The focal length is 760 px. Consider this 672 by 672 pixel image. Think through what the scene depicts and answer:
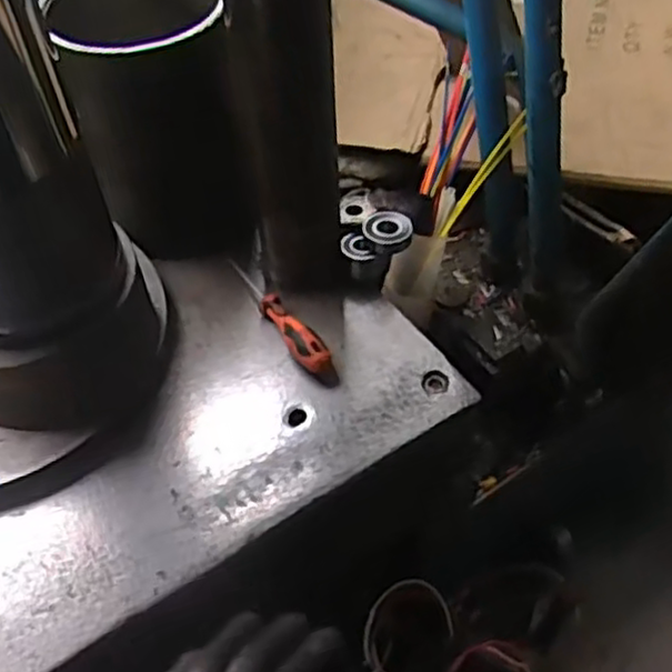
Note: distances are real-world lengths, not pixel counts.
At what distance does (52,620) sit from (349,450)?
0.212 metres

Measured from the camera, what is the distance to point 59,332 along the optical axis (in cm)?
48.0

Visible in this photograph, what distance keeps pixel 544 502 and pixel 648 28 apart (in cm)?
53.2

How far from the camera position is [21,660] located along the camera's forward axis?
0.438 meters

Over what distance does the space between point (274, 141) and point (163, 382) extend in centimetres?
19.0

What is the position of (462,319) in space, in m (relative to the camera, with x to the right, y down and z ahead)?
(0.118, -0.015, 0.710)

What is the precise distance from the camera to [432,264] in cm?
67.2

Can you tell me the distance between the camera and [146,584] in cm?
46.4

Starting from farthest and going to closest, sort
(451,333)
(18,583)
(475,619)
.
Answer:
(475,619) → (451,333) → (18,583)

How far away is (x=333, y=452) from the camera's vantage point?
0.520 meters

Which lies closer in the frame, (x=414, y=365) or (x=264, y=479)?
(x=264, y=479)

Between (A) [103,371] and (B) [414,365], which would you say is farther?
(B) [414,365]

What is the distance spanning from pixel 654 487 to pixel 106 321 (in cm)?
72.2

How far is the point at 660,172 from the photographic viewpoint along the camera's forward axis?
70.9cm

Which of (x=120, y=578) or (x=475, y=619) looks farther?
(x=475, y=619)

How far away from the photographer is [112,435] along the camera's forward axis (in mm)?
526

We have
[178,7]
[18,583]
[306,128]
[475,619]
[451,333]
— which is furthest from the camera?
[475,619]

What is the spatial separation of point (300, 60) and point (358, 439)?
25.1 centimetres

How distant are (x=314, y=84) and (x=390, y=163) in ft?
0.938

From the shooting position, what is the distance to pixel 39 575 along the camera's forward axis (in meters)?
0.471

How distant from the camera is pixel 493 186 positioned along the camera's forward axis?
0.673m

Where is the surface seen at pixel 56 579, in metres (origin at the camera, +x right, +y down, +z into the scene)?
(-0.174, 0.151, 0.470)

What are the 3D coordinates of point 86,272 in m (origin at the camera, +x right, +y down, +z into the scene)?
(-0.154, -0.039, 0.475)
